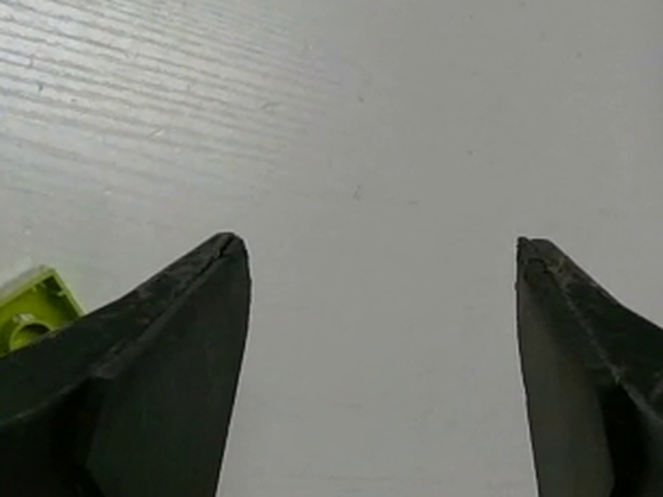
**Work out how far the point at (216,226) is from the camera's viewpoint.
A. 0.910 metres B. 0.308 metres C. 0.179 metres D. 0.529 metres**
B

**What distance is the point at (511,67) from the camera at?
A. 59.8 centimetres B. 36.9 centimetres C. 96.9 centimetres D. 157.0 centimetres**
B

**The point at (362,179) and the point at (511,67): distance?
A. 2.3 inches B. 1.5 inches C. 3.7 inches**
C

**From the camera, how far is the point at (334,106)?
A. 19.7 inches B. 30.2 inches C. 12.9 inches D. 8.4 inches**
C

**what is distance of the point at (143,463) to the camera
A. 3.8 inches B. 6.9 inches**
A

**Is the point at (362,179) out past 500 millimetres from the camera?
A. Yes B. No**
B

